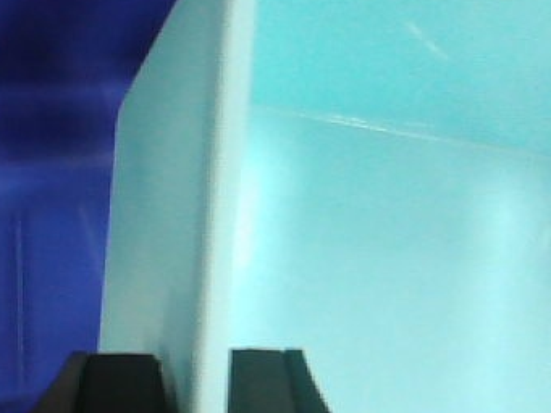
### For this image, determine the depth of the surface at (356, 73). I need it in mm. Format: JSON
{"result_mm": 192}

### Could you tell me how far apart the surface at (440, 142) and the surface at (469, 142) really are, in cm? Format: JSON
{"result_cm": 0.9}

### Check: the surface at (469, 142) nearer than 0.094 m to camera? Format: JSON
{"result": false}

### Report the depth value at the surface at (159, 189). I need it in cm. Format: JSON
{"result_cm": 13.6}

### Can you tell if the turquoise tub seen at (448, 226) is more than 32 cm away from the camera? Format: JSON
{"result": false}

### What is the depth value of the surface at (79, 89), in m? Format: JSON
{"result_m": 0.742}

